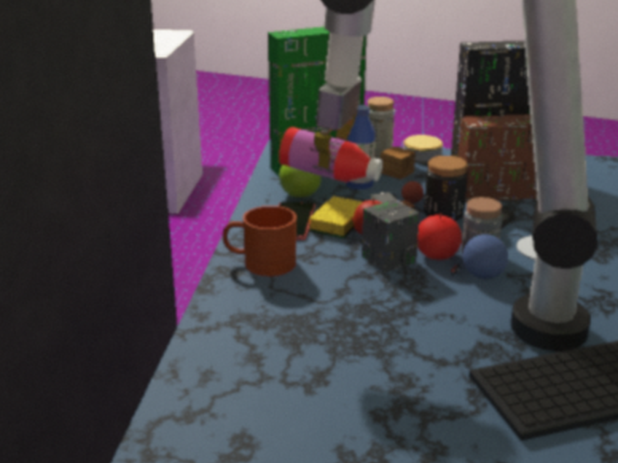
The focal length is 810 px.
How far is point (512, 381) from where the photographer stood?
104.4 cm

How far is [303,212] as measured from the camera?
1.503m

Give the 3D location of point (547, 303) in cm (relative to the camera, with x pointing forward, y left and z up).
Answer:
(112.3, -32.8, -9.8)

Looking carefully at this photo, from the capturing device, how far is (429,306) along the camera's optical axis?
123.2cm

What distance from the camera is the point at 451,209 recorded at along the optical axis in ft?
4.806

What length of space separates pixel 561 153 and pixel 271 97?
73.8cm

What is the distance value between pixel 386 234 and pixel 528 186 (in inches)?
16.39

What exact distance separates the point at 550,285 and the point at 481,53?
57.3cm

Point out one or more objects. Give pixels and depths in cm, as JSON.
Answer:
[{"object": "jar", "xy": [481, 220], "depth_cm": 131.8}, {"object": "keyboard", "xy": [612, 381], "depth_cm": 104.9}, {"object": "can", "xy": [424, 147], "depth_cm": 172.8}]

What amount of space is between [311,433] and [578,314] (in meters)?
0.434

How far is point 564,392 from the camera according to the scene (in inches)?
40.36

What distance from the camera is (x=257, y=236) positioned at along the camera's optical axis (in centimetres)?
128.0

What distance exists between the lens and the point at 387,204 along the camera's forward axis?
133.9 centimetres

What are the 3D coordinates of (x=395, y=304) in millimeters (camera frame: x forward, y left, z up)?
(1236, -132, -111)

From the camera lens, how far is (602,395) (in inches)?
40.17
